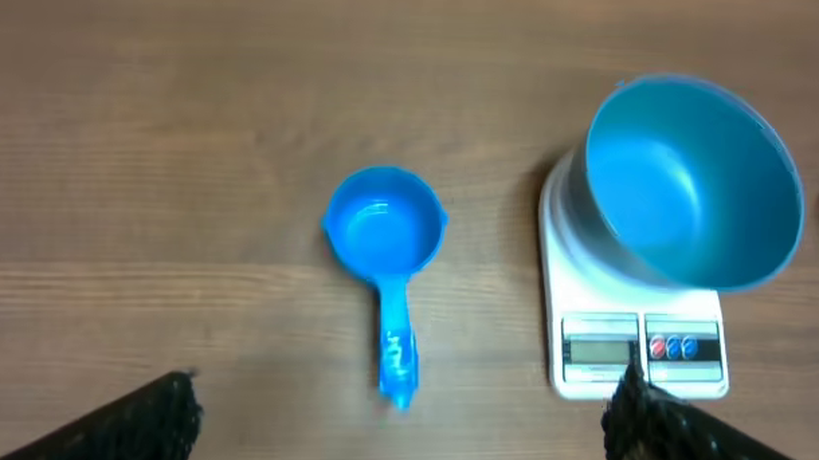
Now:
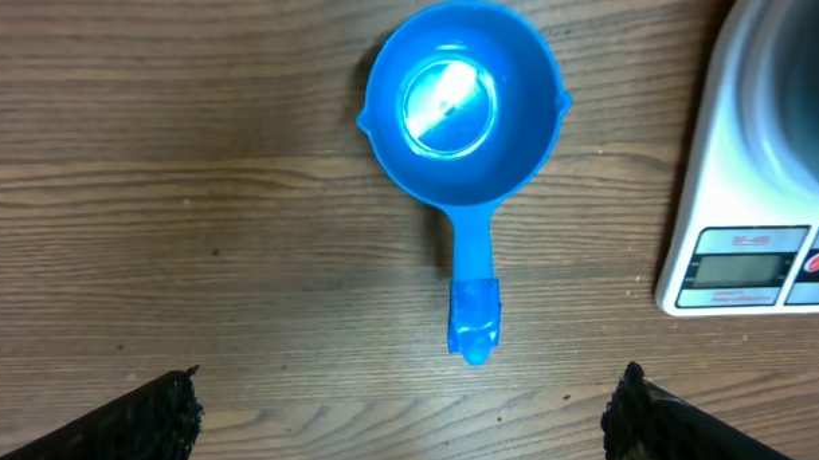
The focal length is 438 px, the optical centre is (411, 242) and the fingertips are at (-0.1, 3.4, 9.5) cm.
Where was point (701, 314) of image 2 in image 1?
[587, 391]
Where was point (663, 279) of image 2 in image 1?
[551, 360]
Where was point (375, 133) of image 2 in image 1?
[333, 229]
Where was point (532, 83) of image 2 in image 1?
[425, 209]
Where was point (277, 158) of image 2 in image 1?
[268, 265]
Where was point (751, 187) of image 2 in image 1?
[585, 284]
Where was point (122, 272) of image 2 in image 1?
[133, 344]
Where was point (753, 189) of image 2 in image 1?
[587, 286]
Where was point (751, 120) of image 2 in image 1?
[566, 238]
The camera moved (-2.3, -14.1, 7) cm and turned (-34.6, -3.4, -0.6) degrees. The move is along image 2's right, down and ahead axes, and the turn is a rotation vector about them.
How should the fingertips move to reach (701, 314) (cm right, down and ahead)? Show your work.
Match in image 1: (587, 391)
Lens distortion: small
With the camera's turn undone = (587, 391) rotated by (34.6, 3.4, 0.6) degrees = (615, 120)
Disparity in y = 120 − 314 = -194 px
Pixels from centre = 120 − 242 = -122 px
Depth = (focal length × move down − pixels from centre × move ahead) ÷ disparity = (438 × (-14.1) − (-122) × 7) ÷ (-194) = (-6175.8 − (-854)) ÷ (-194) = -5321.8 ÷ (-194) = 27.4 cm
Right of the camera ≈ 18.3 cm
Down from the camera ≈ 4.6 cm
Offset = (right, down, depth) − fingertips = (18.3, 4.6, 27.4) − (-0.1, 3.4, 9.5) = (18.4, 1.2, 17.9) cm
Between the fingers? no
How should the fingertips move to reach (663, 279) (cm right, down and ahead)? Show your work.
Match in image 1: (551, 360)
Lens distortion: small
With the camera's turn undone = (551, 360) rotated by (34.6, 3.4, 0.6) degrees = (585, 88)
Disparity in y = 88 − 279 = -191 px
Pixels from centre = 88 − 242 = -154 px
Depth = (focal length × move down − pixels from centre × move ahead) ÷ disparity = (438 × (-14.1) − (-154) × 7) ÷ (-191) = (-6175.8 − (-1078)) ÷ (-191) = -5097.8 ÷ (-191) = 26.7 cm
Right of the camera = (x − centre x) × depth ÷ focal length = (663 − 411) × 26.7 ÷ 438 = 15.4 cm
Down from the camera = (y − centre y) × depth ÷ focal length = (279 − 242) × 26.7 ÷ 438 = 2.3 cm
Offset = (right, down, depth) − fingertips = (15.4, 2.3, 26.7) − (-0.1, 3.4, 9.5) = (15.5, -1.1, 17.2) cm
Between the fingers? no
